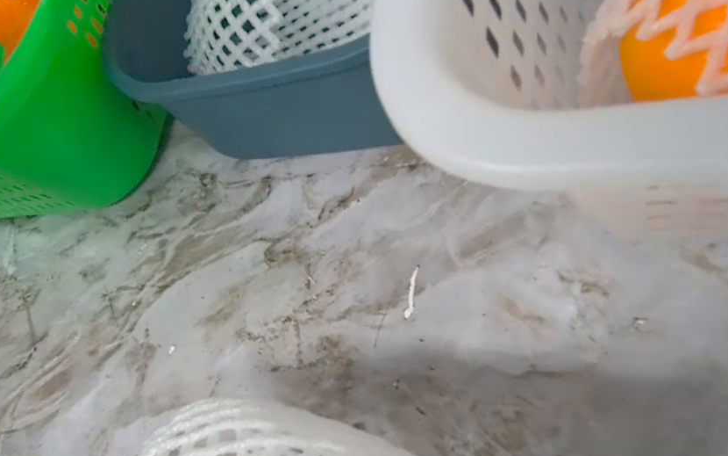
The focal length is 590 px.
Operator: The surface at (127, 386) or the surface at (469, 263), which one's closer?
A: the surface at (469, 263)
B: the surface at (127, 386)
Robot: A
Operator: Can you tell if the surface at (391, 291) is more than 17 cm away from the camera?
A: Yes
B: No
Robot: A
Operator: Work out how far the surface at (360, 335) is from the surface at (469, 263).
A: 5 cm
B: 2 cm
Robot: A
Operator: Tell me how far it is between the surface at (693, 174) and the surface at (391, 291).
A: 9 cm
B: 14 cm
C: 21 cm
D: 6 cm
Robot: B
